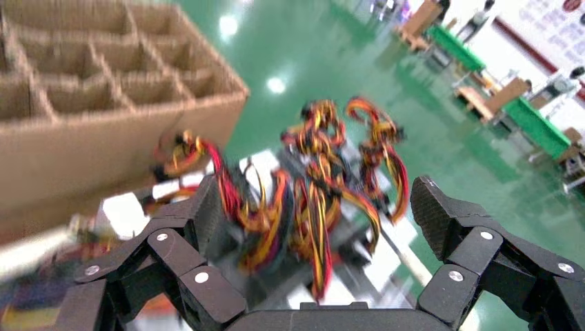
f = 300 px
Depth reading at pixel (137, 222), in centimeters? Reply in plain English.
The camera is separated from pixel (137, 222) by 28 cm.

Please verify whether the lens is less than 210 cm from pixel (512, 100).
Nope

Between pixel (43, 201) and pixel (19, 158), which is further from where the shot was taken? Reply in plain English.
When pixel (19, 158) and pixel (43, 201) are compared by camera distance, the farther is pixel (43, 201).

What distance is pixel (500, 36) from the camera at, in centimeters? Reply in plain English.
The distance between the lens and pixel (500, 36) is 477 cm.

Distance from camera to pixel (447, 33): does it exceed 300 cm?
Yep

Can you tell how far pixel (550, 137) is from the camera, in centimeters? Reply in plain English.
The camera sees pixel (550, 137) at a depth of 418 cm.

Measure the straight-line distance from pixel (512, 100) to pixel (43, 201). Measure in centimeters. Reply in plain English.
The real-world distance between pixel (512, 100) and pixel (43, 201) is approximately 536 cm.

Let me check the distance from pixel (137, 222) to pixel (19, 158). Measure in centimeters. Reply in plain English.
The actual distance between pixel (137, 222) and pixel (19, 158) is close to 16 cm.

